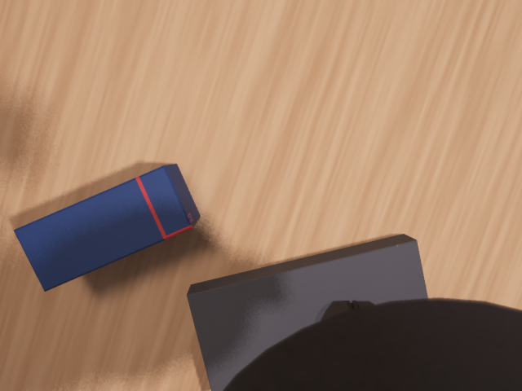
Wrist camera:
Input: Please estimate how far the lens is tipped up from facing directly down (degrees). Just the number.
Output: 6
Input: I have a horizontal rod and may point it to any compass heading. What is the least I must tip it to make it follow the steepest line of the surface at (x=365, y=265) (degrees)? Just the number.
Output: 0
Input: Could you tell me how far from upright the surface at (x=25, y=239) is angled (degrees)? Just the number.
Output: 90
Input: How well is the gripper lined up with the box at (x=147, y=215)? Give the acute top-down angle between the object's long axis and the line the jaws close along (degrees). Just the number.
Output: 23
